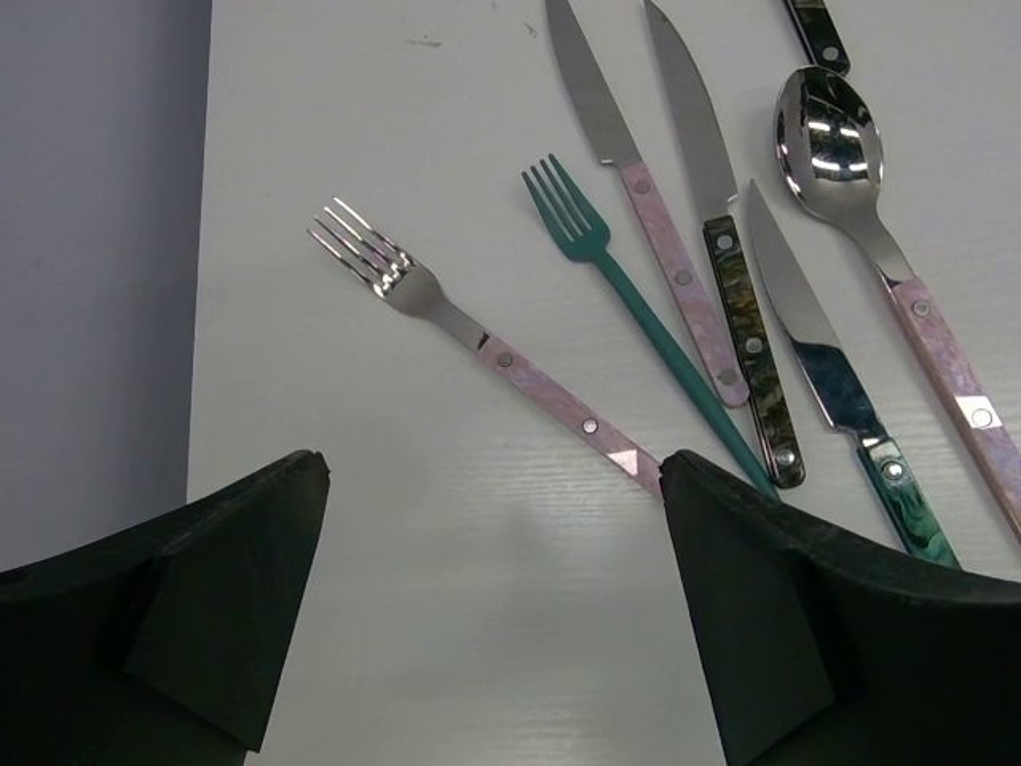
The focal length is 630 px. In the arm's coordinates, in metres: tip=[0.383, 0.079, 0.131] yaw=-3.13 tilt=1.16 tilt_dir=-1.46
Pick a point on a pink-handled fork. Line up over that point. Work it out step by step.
Pink-handled fork: at (477, 342)
Going straight down, the gripper lands at: (562, 501)
Gap right in the image ≈ -0.034 m
Gap up in the image ≈ 0.069 m
Image right, in the arm's axes = (cos(yaw), sin(yaw)) = (cos(-3.13), sin(-3.13)) = (-1.000, -0.012)
Image up, in the arm's axes = (-sin(yaw), cos(yaw)) = (0.012, -1.000)
Move = gap right * image right + gap up * image up = -0.034 * (-1.000, -0.012) + 0.069 * (0.012, -1.000) = (0.035, -0.069) m
Goal = tip + move = (0.383, 0.079) + (0.035, -0.069) = (0.418, 0.010) m
Length of the move = sqrt(0.035^2 + (-0.069)^2) = 0.077 m
Lined up before the move (within 0.02 m)? 0.077 >= 0.02, so no
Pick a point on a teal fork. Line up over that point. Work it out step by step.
Teal fork: at (629, 304)
Going straight down, the gripper lands at: (562, 501)
Gap right in the image ≈ 0.032 m
Gap up in the image ≈ 0.081 m
Image right, in the arm's axes = (cos(yaw), sin(yaw)) = (cos(-3.13), sin(-3.13)) = (-1.000, -0.012)
Image up, in the arm's axes = (-sin(yaw), cos(yaw)) = (0.012, -1.000)
Move = gap right * image right + gap up * image up = 0.032 * (-1.000, -0.012) + 0.081 * (0.012, -1.000) = (-0.031, -0.081) m
Goal = tip + move = (0.383, 0.079) + (-0.031, -0.081) = (0.352, -0.002) m
Length of the move = sqrt((-0.031)^2 + (-0.081)^2) = 0.087 m
Lined up before the move (within 0.02 m)? 0.087 >= 0.02, so no
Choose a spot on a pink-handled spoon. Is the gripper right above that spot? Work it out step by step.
Pink-handled spoon: at (894, 272)
Going straight down, the gripper lands at: (562, 501)
Gap right in the image ≈ 0.137 m
Gap up in the image ≈ 0.086 m
Image right, in the arm's axes = (cos(yaw), sin(yaw)) = (cos(-3.13), sin(-3.13)) = (-1.000, -0.012)
Image up, in the arm's axes = (-sin(yaw), cos(yaw)) = (0.012, -1.000)
Move = gap right * image right + gap up * image up = 0.137 * (-1.000, -0.012) + 0.086 * (0.012, -1.000) = (-0.136, -0.088) m
Goal = tip + move = (0.383, 0.079) + (-0.136, -0.088) = (0.247, -0.009) m
Length of the move = sqrt((-0.136)^2 + (-0.088)^2) = 0.162 m
Lined up (within 0.02 m)? 0.162 >= 0.02, so no
